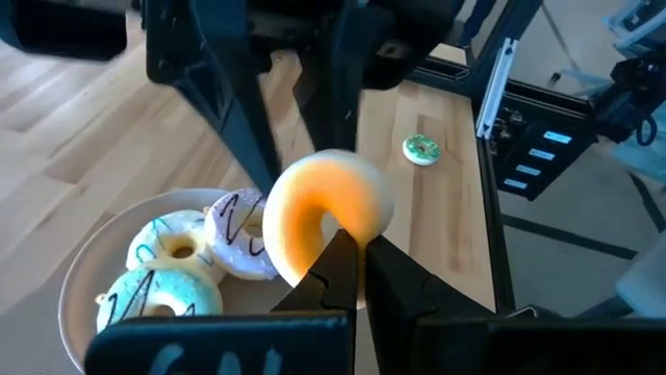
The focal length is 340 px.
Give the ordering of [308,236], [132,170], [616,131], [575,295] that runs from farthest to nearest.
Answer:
[575,295] > [616,131] > [132,170] > [308,236]

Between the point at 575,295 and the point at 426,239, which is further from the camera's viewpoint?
the point at 575,295

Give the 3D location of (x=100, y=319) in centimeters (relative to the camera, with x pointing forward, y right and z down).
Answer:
(23.5, -16.5, 9.0)

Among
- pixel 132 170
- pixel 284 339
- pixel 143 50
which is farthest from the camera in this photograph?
pixel 143 50

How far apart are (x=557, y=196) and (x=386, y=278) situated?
2.03 metres

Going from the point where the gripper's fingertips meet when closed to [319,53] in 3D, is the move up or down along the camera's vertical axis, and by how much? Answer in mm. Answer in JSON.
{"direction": "up", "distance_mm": 81}

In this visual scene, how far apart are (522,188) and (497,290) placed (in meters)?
0.43

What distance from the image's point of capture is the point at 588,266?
1.50 meters

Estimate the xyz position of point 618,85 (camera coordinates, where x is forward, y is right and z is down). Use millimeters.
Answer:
(591, 502, -186)

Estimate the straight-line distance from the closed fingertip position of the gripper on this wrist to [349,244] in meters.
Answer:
0.02

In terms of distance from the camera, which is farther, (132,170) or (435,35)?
(132,170)

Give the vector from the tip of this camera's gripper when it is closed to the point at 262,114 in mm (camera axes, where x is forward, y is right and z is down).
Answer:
(13, -37, -47)

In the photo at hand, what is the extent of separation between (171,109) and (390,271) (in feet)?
1.48

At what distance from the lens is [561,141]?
622 mm

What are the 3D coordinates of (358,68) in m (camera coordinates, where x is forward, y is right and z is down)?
(0.149, 0.010, -0.054)

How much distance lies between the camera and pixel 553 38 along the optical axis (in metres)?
2.44

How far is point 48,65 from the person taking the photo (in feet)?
1.49

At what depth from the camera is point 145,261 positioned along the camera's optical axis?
0.25 meters

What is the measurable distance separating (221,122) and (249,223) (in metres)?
0.17

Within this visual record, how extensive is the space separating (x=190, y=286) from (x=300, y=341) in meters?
0.24

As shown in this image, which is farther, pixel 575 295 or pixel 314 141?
pixel 575 295

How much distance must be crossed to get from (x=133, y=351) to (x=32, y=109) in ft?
1.68

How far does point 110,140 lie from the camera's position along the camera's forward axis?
1.289ft

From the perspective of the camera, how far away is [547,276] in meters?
1.42

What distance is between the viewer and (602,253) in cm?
155.6

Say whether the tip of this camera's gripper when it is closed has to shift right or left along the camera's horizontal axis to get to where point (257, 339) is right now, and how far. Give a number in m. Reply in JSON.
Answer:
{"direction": "left", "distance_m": 0.018}

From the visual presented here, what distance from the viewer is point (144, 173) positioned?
1.220 feet
